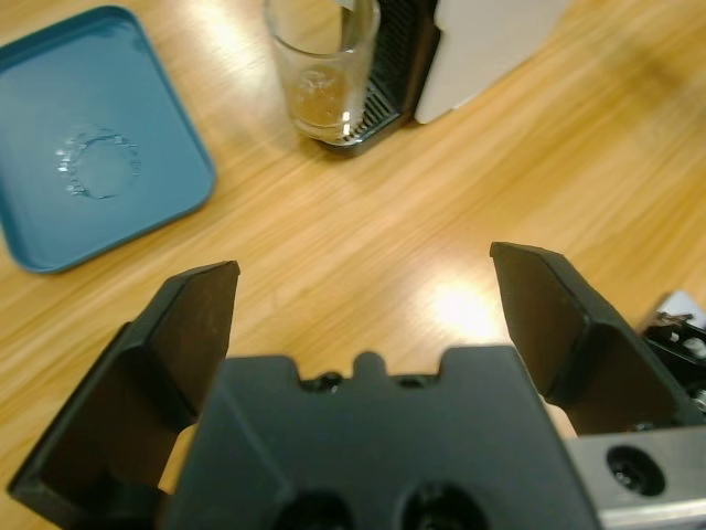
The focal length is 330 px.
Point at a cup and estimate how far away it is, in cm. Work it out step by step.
Position in the image: (314, 71)
Edge pixels: (278, 70), (368, 70)
Span in the image = 368 − 278 = 90 px
Actual span ≈ 6.1 cm
Distance = focal length × actual span / span in the image = 330 × 6.1 / 90 = 22.4 cm
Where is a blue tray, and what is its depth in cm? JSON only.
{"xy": [104, 159], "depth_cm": 27.7}
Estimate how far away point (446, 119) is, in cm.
32.2
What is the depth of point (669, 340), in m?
0.27
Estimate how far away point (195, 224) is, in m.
0.28
